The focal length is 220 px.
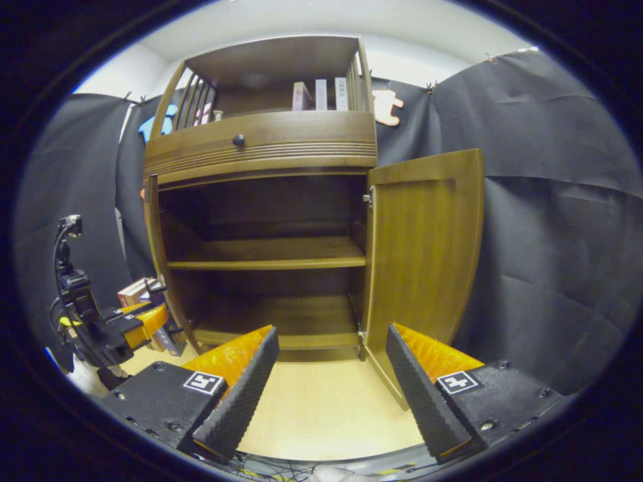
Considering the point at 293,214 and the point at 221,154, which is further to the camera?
the point at 293,214

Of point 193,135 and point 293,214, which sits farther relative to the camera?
point 293,214

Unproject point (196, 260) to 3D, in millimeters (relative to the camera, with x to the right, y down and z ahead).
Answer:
(-334, 55, 499)

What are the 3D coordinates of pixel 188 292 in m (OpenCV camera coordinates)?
(-0.441, 0.187, 0.588)

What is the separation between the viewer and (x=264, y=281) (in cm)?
85.2

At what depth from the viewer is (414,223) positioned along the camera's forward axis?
11.20 inches

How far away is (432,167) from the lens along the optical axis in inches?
8.74

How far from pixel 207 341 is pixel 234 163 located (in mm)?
562

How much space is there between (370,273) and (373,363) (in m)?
0.290

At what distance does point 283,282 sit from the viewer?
2.821 ft

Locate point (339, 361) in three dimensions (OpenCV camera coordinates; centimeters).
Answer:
(5.2, 42.8, 57.2)

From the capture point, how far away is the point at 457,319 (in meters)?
0.193

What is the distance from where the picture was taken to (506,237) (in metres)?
0.589

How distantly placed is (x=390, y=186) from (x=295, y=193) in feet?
1.633

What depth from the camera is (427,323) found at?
0.251 m

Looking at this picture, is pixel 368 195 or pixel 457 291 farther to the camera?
pixel 368 195

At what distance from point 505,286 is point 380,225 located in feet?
2.158

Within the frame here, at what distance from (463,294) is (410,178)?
19.1 cm

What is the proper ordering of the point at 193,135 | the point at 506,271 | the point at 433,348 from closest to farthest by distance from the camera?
the point at 433,348 → the point at 193,135 → the point at 506,271

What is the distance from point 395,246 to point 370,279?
143 millimetres

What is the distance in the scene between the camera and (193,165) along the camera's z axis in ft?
1.264

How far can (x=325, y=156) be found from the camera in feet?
1.315

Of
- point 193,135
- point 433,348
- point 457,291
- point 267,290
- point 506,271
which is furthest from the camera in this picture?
point 267,290
